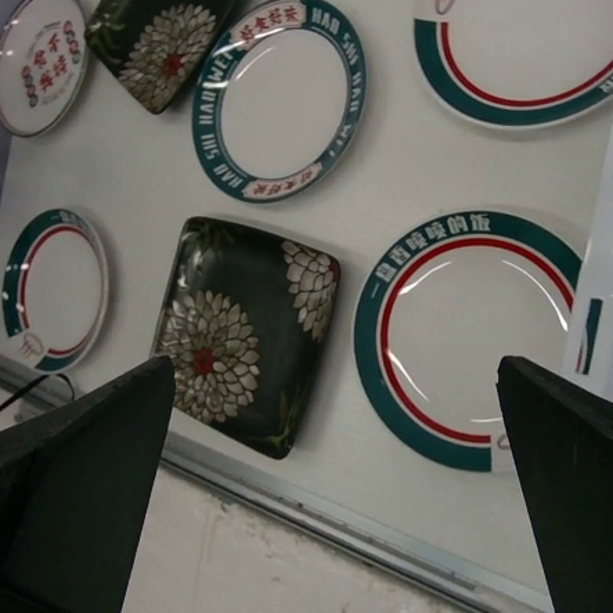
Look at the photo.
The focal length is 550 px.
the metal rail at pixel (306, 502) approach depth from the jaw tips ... 99 millimetres
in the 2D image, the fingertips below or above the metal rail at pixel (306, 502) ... above
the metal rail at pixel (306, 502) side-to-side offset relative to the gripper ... left by 28 millimetres
